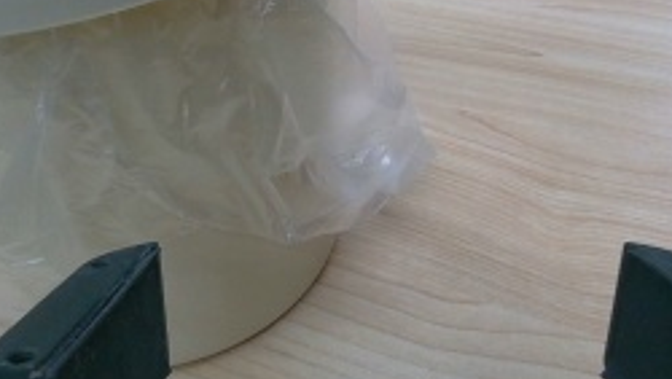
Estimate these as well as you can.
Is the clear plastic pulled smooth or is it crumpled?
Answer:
The clear plastic is crumpled and hangs loosely.
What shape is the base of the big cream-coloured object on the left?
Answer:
Its base is rounded, with a curved edge.
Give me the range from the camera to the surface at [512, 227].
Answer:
213 millimetres
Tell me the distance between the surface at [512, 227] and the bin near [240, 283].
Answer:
104 millimetres
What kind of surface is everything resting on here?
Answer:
A light wood-grain surface
